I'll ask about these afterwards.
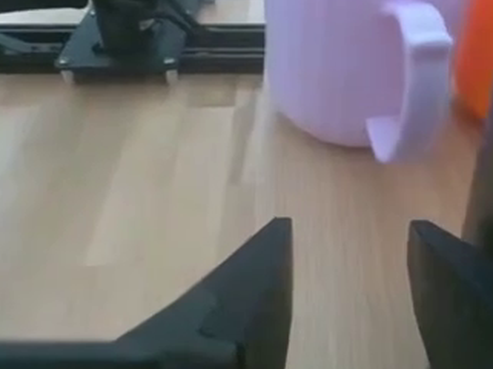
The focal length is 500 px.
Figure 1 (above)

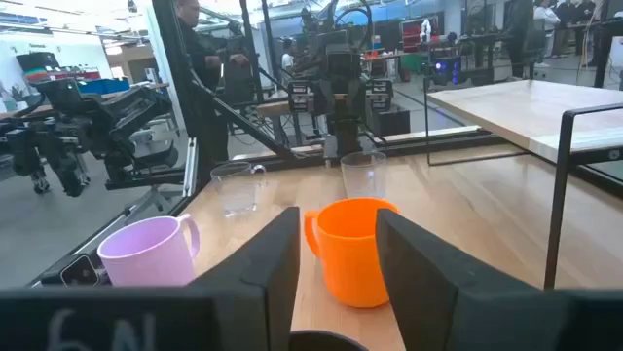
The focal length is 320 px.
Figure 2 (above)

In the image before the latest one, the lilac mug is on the right.
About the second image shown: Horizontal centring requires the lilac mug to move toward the right.
